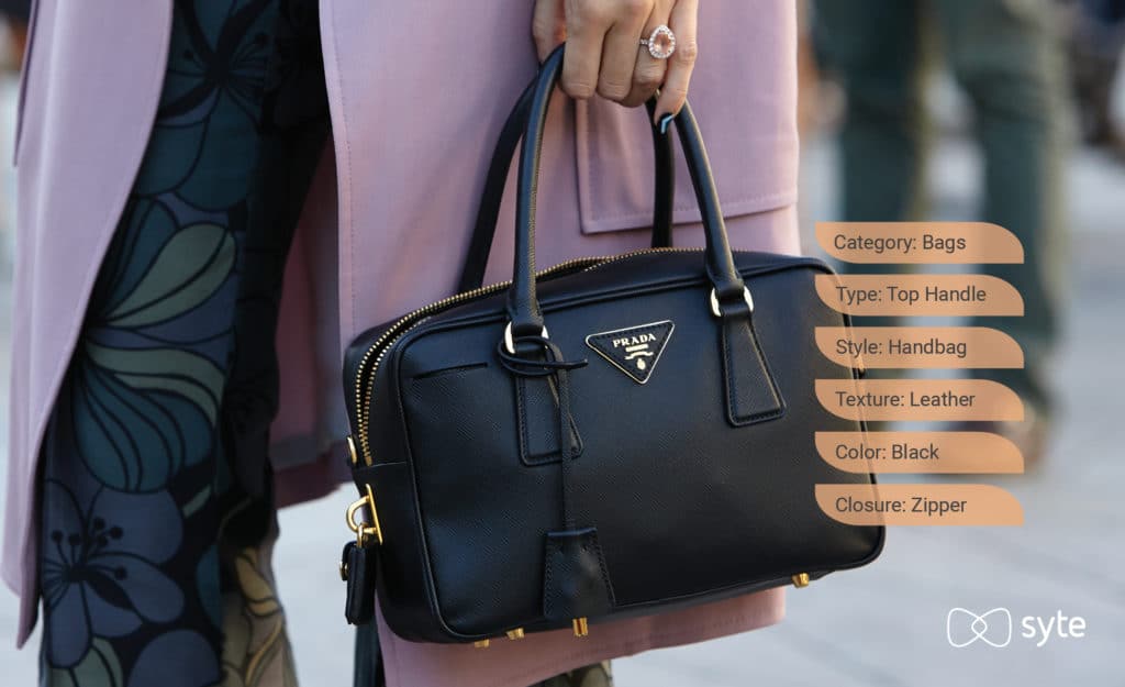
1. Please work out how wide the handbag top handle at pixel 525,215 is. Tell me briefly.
That'd be about 11.2 centimeters.
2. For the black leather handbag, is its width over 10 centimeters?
yes
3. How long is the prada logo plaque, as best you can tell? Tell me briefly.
It measures roughly 4.2 centimeters.
